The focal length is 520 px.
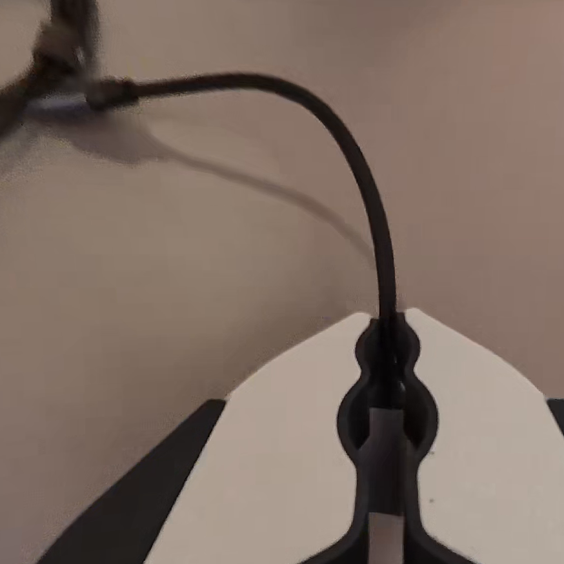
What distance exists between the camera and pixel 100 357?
0.195m

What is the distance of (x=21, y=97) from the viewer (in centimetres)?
22.1

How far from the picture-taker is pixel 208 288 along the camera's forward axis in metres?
0.199

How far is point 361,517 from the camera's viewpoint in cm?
6.8

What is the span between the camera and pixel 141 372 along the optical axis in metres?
0.191

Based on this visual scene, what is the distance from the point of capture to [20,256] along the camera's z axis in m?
0.210

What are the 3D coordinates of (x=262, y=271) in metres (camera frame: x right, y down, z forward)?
(-0.004, -0.002, 0.199)

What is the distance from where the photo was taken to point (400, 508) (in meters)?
0.150

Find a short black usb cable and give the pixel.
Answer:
(363,178)

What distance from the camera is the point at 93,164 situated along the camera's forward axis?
0.718 feet
